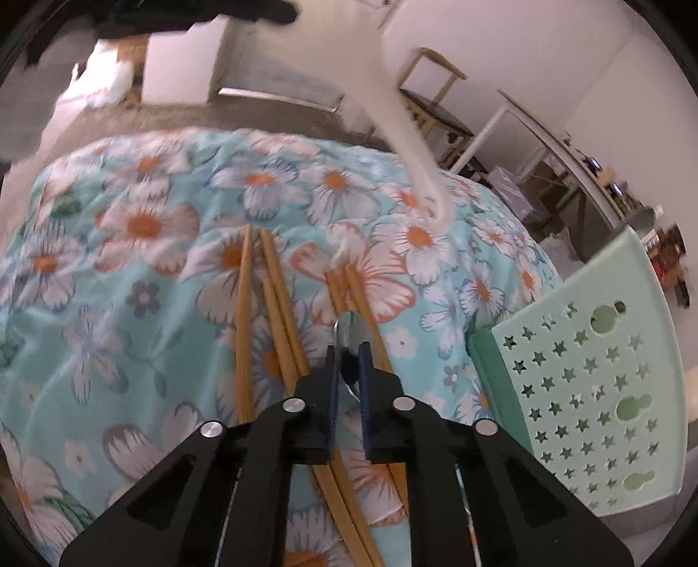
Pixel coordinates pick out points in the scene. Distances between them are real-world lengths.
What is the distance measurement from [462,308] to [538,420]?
0.103 metres

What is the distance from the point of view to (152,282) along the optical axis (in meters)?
0.108

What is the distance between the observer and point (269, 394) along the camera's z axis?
10.8 cm

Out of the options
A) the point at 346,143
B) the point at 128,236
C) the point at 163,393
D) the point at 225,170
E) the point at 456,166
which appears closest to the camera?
the point at 163,393

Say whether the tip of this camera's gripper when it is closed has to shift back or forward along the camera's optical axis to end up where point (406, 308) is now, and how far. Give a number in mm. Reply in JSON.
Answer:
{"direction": "forward", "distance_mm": 33}

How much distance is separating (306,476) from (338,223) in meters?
0.149

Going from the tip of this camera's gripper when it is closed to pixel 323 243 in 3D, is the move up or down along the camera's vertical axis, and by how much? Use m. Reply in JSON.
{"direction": "up", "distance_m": 0.064}

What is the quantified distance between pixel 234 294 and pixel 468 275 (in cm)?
16.9

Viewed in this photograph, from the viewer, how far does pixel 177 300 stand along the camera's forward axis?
0.110 m

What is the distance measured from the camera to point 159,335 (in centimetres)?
9.8

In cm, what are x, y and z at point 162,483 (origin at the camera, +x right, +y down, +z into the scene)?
(-4.6, 4.8, 4.1)

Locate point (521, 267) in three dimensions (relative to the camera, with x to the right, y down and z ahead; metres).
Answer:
(0.197, -0.023, 0.255)

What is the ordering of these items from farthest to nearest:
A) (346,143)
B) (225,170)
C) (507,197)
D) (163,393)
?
1. (346,143)
2. (507,197)
3. (225,170)
4. (163,393)

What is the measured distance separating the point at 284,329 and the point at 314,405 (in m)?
0.052

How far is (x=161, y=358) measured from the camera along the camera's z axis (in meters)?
0.094

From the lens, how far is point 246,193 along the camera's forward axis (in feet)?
0.519

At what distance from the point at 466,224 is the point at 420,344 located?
0.502ft

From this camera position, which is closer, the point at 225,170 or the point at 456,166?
the point at 225,170

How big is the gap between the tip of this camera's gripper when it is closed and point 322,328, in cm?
2.2

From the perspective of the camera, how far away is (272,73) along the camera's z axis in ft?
3.914

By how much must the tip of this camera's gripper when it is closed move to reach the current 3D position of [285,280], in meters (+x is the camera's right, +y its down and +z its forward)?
(-0.033, -0.041, 0.011)

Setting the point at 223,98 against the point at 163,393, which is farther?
the point at 223,98

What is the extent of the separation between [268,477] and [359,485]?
7.6 cm

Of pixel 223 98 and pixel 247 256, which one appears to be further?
pixel 223 98

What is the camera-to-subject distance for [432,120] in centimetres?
104.2

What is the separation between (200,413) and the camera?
91 mm

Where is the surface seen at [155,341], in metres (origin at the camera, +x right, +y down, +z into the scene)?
(-0.085, 0.023, 0.096)
